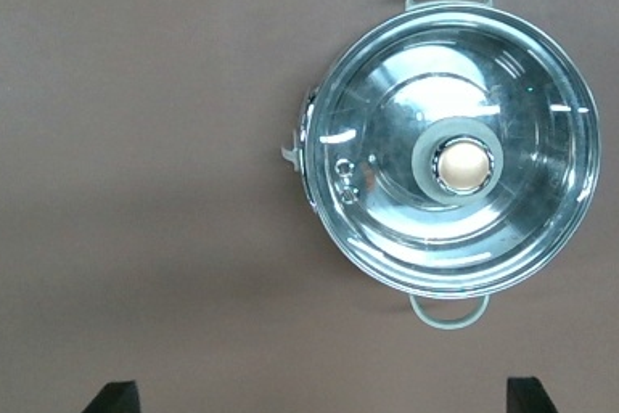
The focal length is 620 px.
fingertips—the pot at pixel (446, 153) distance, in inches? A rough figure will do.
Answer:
12in
